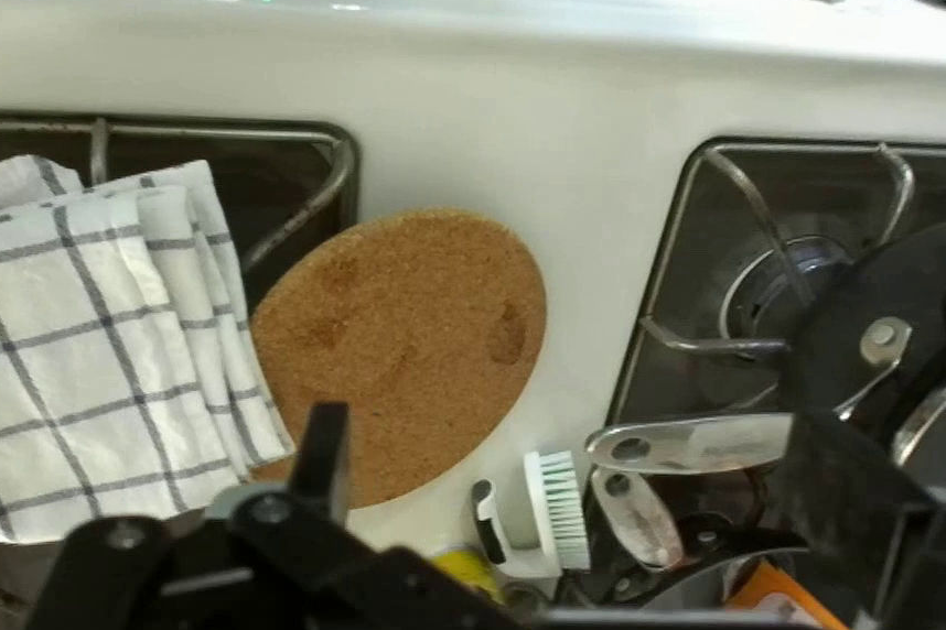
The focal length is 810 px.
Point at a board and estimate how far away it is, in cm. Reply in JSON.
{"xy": [409, 341], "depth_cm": 36.9}
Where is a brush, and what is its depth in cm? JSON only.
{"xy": [558, 513], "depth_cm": 51.0}
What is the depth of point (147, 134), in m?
0.334
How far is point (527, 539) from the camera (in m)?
0.539
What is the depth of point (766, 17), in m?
0.389
